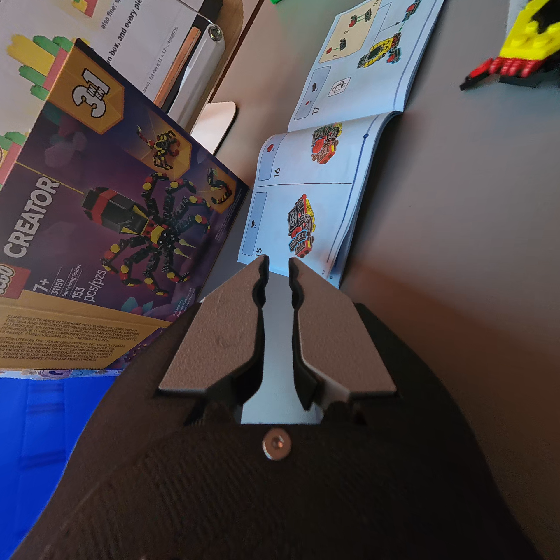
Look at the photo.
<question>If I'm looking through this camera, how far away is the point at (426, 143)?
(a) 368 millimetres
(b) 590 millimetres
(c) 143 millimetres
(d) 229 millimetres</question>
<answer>(c) 143 millimetres</answer>
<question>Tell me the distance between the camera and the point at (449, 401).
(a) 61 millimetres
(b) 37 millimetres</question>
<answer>(a) 61 millimetres</answer>
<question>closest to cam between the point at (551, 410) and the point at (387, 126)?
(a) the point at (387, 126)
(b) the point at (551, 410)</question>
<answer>(b) the point at (551, 410)</answer>
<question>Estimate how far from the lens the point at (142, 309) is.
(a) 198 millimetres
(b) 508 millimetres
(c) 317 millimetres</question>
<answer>(a) 198 millimetres</answer>
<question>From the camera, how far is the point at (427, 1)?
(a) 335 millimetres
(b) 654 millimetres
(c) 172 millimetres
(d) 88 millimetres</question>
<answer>(c) 172 millimetres</answer>
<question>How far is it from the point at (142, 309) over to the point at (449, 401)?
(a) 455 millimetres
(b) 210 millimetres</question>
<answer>(b) 210 millimetres</answer>
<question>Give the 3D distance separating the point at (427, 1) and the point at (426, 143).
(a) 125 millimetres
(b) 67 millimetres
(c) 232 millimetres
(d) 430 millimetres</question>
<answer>(a) 125 millimetres</answer>
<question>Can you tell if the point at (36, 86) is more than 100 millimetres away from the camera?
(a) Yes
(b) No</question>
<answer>(a) Yes</answer>
